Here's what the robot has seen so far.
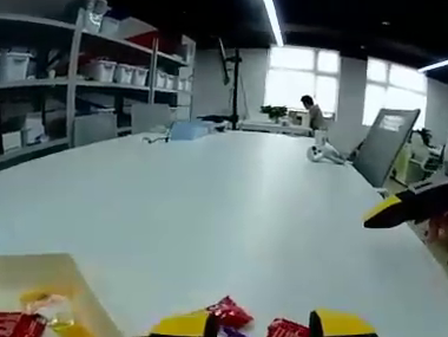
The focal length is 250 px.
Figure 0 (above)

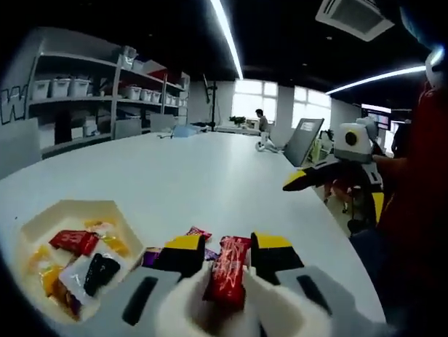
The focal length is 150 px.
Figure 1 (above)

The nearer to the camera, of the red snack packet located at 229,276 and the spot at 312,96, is the red snack packet located at 229,276.
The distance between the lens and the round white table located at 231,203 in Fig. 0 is 39.3 cm.
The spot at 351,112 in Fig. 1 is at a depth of 453.3 cm.
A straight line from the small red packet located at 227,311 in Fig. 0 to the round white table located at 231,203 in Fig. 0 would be 24.7 cm long.
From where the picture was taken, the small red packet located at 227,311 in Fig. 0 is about 15.0 cm away.
